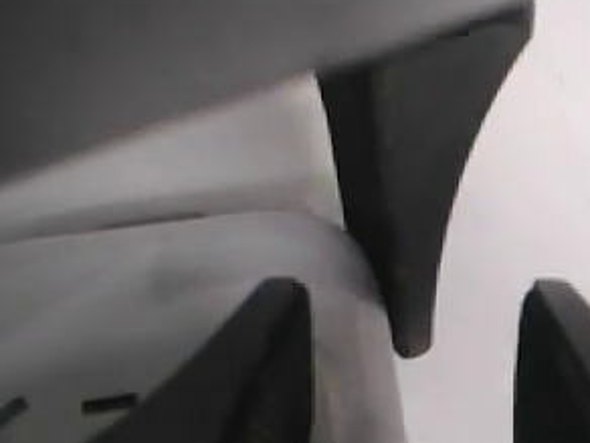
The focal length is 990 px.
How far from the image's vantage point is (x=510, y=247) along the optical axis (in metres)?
0.18

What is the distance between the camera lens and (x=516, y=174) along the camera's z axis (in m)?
0.18

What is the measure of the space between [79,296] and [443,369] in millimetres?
63

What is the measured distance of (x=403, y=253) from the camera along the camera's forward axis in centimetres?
14.2

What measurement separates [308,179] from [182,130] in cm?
2.5

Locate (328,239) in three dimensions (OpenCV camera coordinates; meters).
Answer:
(0.005, 0.003, 0.156)

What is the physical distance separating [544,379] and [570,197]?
0.09 m

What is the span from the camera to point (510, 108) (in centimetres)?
18.9

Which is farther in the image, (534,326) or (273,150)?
(273,150)

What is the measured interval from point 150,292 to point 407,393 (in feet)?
0.16

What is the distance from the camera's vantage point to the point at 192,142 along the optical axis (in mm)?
184

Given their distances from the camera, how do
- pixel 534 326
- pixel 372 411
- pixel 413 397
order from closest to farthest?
pixel 534 326, pixel 372 411, pixel 413 397

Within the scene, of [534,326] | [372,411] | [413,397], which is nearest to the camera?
[534,326]

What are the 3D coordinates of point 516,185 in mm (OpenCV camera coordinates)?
(41, -7, 184)

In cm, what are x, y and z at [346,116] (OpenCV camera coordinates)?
(0.7, -1.3, 12.7)

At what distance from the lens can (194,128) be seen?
0.18 meters

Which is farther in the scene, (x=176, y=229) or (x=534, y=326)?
(x=176, y=229)

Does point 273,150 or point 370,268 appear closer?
point 370,268

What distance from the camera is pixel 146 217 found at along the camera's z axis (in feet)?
0.59

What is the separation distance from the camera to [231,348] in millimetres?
98

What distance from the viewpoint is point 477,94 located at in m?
0.12

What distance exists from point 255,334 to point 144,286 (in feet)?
0.18
